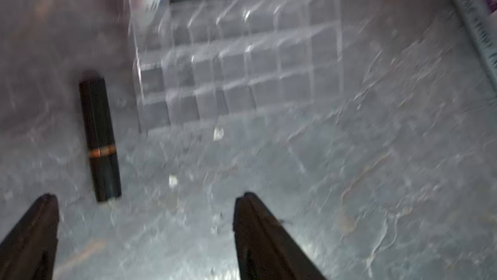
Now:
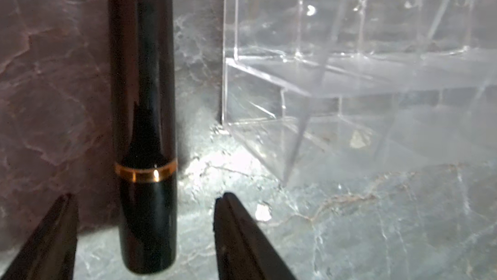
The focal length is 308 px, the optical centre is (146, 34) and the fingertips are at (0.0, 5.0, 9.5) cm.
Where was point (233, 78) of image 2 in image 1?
[142, 109]
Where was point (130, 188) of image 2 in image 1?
[93, 160]
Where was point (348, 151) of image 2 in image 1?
[214, 141]
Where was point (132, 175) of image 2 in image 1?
[93, 154]
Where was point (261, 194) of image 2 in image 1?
[170, 169]
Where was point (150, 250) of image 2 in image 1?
[106, 189]
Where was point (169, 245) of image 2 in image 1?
[116, 185]
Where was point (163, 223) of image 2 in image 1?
[111, 174]
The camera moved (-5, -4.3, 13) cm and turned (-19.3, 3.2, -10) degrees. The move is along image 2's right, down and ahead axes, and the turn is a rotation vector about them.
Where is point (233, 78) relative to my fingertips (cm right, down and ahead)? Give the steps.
Same point in image 1: (142, 109)
Lens distortion: small
Without the rotation = (142, 109) rotated by (19.3, -3.2, 10) degrees = (121, 1)
Shift in x = 121 - 233 = -112 px
Pixels from centre = 121 - 146 = -25 px
Depth = (focal length * move right - pixels from centre * move ahead) / shift = (308 * (-5) - (-25) * 13) / (-112) = (-1540 - (-325)) / (-112) = -1215 / (-112) = 10.8 cm
Right of the camera ~ 3.1 cm
Down from the camera ~ 1.4 cm
Offset = (right, down, depth) - fingertips = (3.1, 1.4, 10.8) - (0.0, 5.0, 9.5) = (3.1, -3.6, 1.3) cm
Between the fingers? no
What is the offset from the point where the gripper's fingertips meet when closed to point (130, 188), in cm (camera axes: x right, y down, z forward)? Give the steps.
Same point in image 1: (93, 160)
Lens distortion: small
Without the rotation = (93, 160) rotated by (19.3, -3.2, 10) degrees = (68, 39)
Shift in y = 39 - 188 = -149 px
Pixels from centre = 39 - 34 = 5 px
Depth = (focal length * move down - pixels from centre * move ahead) / shift = (308 * (-4.3) - 5 * 13) / (-149) = (-1324.4 - 65) / (-149) = -1389.4 / (-149) = 9.3 cm
Right of the camera ~ -0.5 cm
Down from the camera ~ 4.3 cm
Offset = (right, down, depth) - fingertips = (-0.5, 4.3, 9.3) - (0.0, 5.0, 9.5) = (-0.5, -0.7, -0.2) cm
Between the fingers? yes
